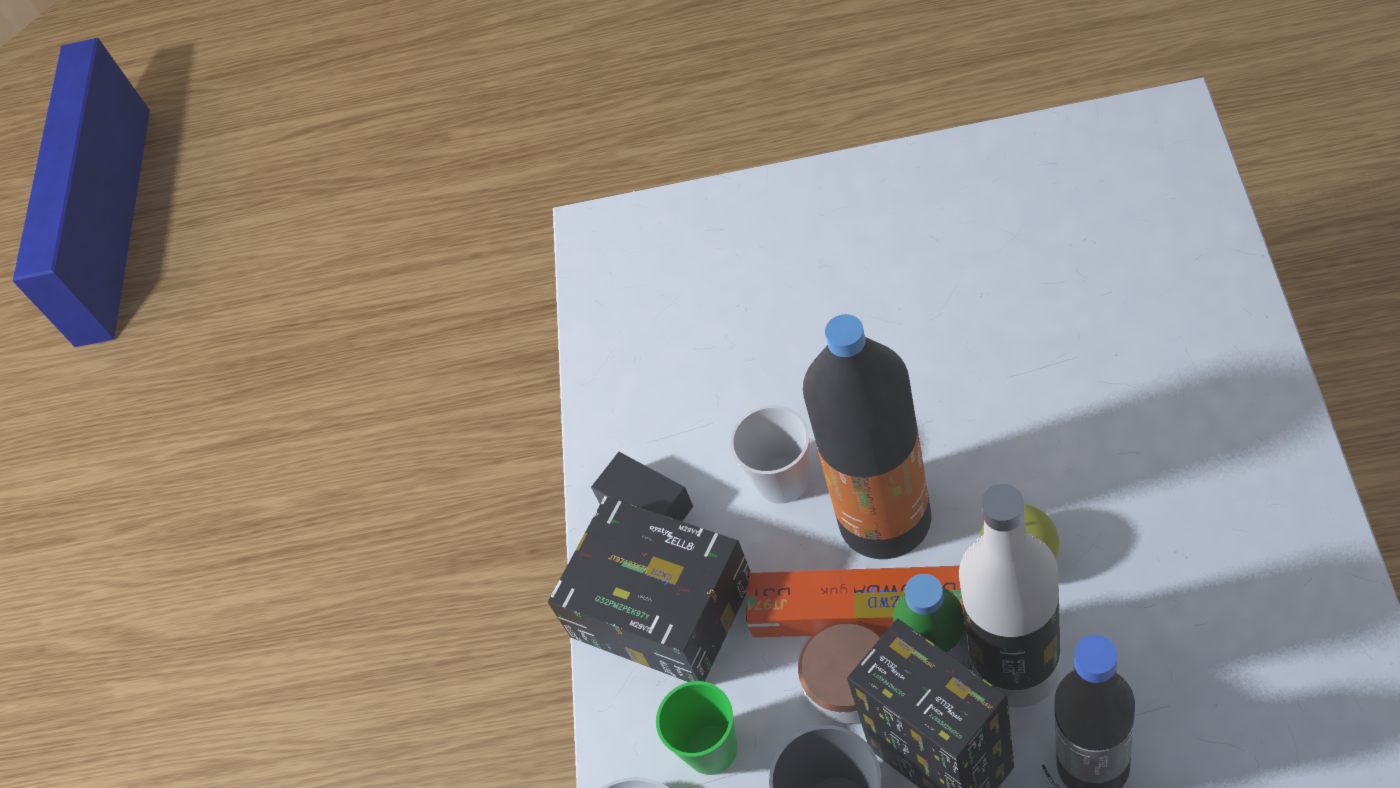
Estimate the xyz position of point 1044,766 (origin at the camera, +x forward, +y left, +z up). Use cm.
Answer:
(131.1, -28.9, -31.3)

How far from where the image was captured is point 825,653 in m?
1.373

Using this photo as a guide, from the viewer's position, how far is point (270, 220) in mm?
2796

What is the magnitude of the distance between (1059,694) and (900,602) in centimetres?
15.6

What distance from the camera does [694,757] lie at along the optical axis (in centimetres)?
130.7

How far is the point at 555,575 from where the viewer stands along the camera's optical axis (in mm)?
2286

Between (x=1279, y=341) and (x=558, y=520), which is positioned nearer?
(x=1279, y=341)

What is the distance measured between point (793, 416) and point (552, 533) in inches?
36.66

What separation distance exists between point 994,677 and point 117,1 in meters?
2.624

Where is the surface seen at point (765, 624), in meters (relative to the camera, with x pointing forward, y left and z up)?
(1.407, -0.059, -0.208)

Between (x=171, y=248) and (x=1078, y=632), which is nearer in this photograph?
(x=1078, y=632)

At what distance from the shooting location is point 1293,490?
4.610 ft

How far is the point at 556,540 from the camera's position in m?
2.318

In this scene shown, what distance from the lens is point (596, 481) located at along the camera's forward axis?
1510mm

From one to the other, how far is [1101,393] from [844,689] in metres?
0.393

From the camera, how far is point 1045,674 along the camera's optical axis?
130.6 cm

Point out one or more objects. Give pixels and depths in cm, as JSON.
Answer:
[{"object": "bottle", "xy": [1094, 719], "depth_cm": 116.6}, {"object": "cup", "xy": [698, 726], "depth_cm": 138.8}]

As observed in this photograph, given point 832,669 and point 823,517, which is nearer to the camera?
point 832,669
